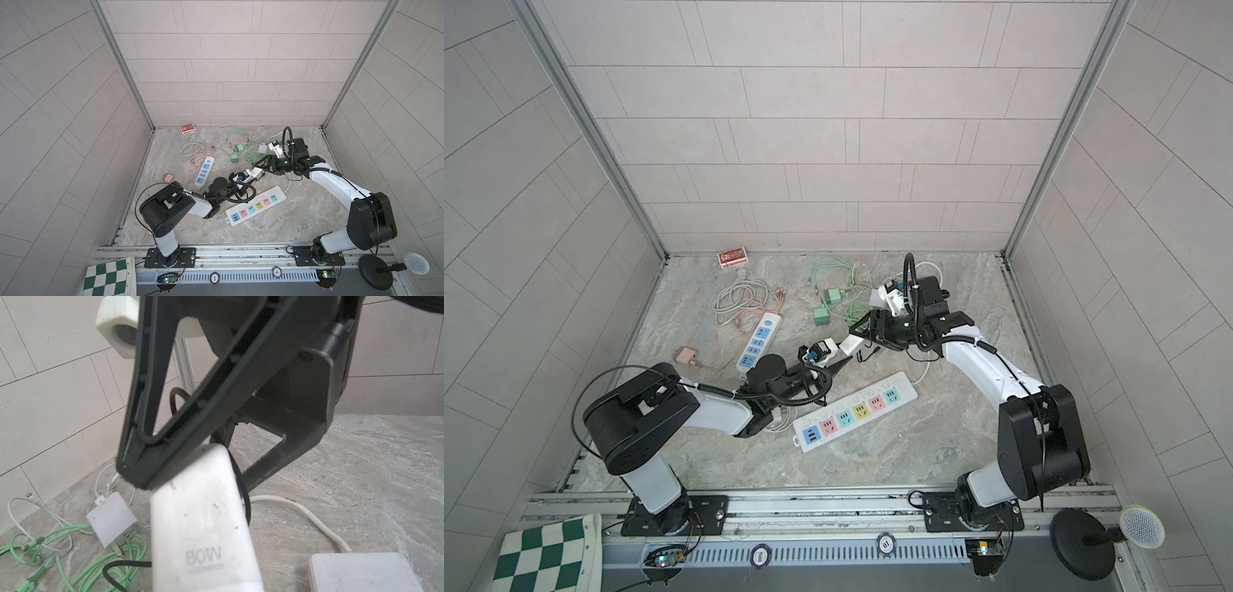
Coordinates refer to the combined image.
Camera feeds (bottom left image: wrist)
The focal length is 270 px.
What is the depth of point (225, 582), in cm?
7.4
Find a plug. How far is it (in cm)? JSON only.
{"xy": [204, 559], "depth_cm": 7.8}
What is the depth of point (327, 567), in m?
0.237
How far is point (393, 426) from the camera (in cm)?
45.2
